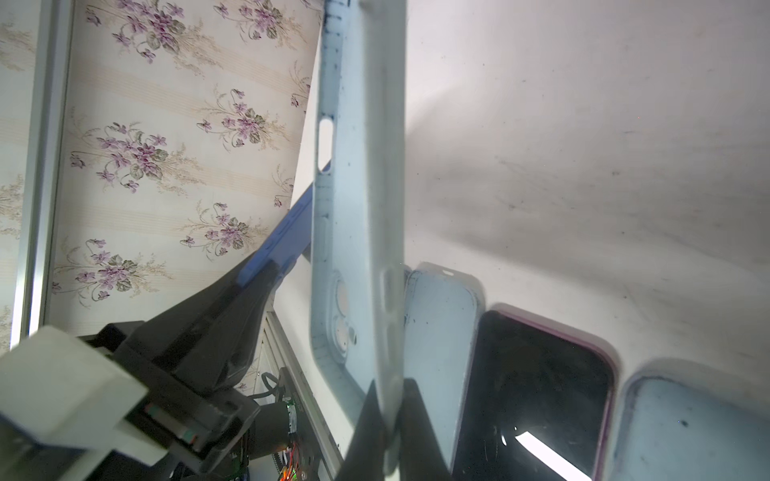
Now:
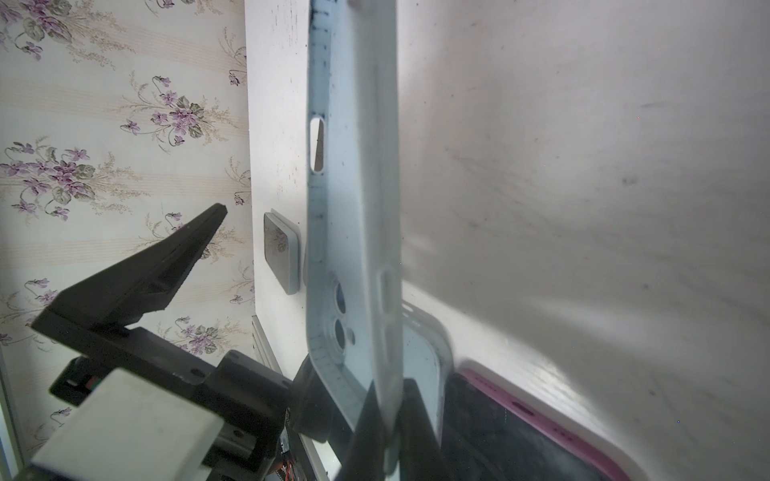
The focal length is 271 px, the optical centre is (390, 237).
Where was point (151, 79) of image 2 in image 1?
[230, 91]
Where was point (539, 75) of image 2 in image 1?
[565, 113]
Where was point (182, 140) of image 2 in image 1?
[242, 143]
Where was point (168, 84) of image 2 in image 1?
[242, 97]
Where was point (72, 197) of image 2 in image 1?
[144, 175]
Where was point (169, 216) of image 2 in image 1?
[216, 205]
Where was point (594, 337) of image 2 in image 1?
[591, 269]
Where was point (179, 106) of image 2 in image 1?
[247, 115]
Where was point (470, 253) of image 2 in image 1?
[508, 225]
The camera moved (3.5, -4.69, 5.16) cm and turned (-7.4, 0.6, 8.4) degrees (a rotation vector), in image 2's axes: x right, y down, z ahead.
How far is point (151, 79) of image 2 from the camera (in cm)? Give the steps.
Match in image 1: (230, 91)
Lens distortion: small, but non-square pixels can throw off triangulation
Estimated depth ≈ 48.7 cm
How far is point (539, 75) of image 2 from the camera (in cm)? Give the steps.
Match in image 1: (565, 113)
Lens distortion: small, but non-square pixels can throw off triangulation
Estimated depth ≈ 9.3 cm
